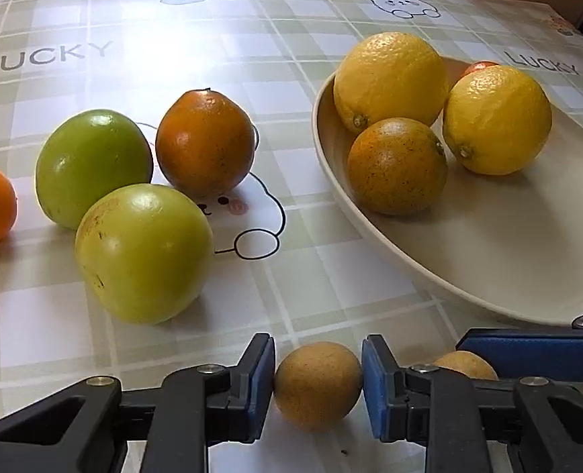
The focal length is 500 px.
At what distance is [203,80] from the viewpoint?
276 mm

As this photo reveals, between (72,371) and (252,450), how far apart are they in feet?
0.216

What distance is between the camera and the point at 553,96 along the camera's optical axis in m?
0.355

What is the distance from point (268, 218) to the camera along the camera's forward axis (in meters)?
0.216

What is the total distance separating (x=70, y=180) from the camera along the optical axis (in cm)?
16.7

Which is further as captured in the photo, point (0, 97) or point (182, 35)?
point (182, 35)

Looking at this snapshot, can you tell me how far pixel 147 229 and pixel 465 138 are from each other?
0.518ft

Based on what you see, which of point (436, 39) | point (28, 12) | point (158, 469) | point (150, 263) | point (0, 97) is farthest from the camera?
point (436, 39)

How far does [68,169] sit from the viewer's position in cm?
16.7

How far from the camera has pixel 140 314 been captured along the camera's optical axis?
15.2 centimetres

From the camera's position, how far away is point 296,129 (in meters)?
0.262

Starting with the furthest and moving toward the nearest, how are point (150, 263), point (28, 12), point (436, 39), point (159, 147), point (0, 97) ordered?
point (436, 39)
point (28, 12)
point (0, 97)
point (159, 147)
point (150, 263)

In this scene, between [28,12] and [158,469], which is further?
[28,12]

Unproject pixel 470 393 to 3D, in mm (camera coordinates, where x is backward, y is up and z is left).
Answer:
(-92, -31, -35)

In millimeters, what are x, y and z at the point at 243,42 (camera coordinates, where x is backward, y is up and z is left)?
(-312, 127, 32)

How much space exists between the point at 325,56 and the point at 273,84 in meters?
0.056

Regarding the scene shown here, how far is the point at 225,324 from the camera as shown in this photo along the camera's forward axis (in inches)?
7.07

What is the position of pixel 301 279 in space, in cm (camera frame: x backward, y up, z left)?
(-19.9, -1.7, -0.4)

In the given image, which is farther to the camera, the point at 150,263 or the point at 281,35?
the point at 281,35

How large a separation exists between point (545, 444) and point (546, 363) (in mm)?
96

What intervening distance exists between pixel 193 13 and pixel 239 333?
25.1 cm

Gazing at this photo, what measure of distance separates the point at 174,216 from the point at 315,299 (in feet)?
0.226

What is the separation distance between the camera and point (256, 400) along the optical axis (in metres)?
0.108
